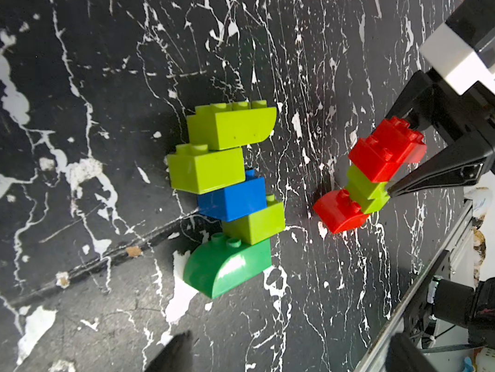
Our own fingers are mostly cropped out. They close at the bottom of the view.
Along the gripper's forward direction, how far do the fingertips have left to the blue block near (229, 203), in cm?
8.9cm
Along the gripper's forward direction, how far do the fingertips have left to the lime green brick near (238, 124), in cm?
10.8cm
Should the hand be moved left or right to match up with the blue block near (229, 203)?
left
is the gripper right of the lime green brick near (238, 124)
yes
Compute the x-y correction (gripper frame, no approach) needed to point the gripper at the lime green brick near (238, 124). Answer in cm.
left by 3.0cm and up by 3.2cm
